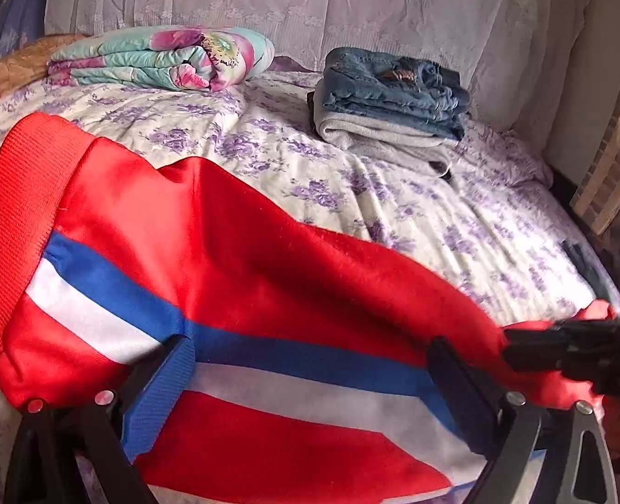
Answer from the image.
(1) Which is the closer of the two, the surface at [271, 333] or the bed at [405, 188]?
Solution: The surface at [271, 333] sits closer.
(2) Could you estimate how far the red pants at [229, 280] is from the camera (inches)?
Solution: Close to 4.9 inches.
